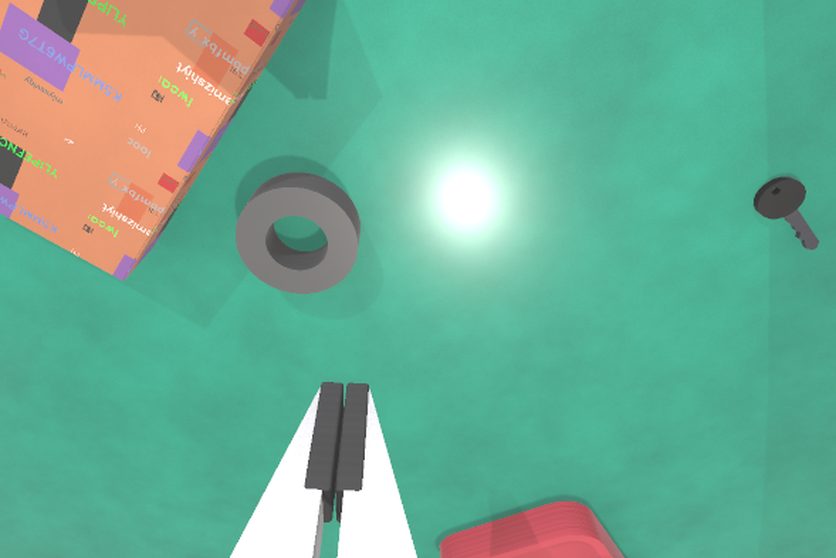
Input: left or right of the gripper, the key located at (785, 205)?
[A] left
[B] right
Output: [B]
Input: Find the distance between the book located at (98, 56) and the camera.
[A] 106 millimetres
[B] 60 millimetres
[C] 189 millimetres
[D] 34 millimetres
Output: [C]
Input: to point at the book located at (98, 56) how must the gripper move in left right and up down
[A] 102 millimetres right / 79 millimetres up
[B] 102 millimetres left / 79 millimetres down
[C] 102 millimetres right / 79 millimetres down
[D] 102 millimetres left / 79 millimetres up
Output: [D]
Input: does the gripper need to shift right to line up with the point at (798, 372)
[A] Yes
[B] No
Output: [A]
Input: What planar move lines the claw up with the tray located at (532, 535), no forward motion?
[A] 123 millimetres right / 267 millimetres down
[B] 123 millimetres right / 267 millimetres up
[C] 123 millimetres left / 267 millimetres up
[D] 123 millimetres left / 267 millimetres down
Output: [A]
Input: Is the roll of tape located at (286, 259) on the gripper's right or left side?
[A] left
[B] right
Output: [A]
